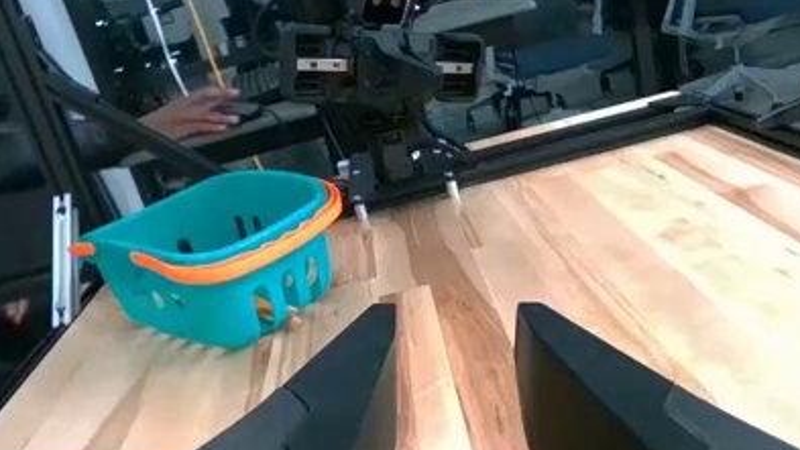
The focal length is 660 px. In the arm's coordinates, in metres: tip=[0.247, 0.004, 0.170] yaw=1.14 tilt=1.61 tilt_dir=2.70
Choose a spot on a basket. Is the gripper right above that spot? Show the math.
Basket: at (216, 259)
Where the gripper would land: below the picture
Offset right in the picture ≈ -0.162 m
Offset up in the picture ≈ 0.334 m
Picture right, in the arm's axes = (cos(yaw), sin(yaw)) = (cos(1.14), sin(1.14)) = (0.418, 0.909)
Picture up, in the arm's axes = (-sin(yaw), cos(yaw)) = (-0.909, 0.418)
Move = offset right · picture right + offset up · picture up = -0.162 · (0.418, 0.909) + 0.334 · (-0.909, 0.418) = (-0.371, -0.008) m
New position = tip + move = (0.247, 0.004) + (-0.371, -0.008) = (-0.124, -0.004) m
Distance to move = √((-0.371)² + (-0.008)²) = 0.371 m
Lined up (within 0.02 m)? 0.371 ≥ 0.02, so no
